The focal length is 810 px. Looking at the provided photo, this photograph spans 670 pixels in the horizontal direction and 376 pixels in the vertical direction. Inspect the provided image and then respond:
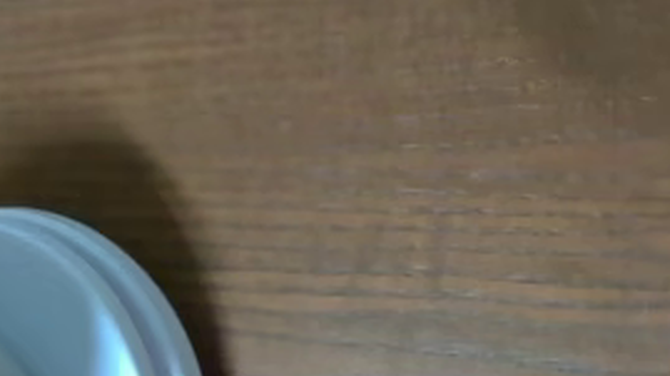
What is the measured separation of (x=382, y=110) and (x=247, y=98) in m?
0.046

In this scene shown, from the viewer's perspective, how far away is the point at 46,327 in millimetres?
240

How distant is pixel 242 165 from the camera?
267 mm

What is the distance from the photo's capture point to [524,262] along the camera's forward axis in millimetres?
237

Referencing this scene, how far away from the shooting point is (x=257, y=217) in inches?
10.40

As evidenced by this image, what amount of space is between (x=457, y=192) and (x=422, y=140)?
0.76 inches

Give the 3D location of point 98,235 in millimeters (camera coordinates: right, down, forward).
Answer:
(-79, 16, 267)

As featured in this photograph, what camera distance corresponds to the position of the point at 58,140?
290 mm

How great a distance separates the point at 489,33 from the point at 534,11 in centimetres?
1.4

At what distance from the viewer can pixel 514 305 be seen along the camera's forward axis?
23.7 cm

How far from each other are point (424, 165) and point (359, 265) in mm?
37

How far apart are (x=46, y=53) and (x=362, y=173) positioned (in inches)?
5.05

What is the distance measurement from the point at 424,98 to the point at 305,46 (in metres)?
0.043

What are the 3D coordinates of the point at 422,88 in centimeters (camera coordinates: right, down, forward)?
(2.6, -3.0, 25.0)

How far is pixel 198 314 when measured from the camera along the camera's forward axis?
10.56 inches

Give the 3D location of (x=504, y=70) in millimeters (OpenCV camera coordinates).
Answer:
(50, -34, 243)

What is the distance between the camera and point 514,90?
9.50 inches

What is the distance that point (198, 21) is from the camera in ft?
0.905
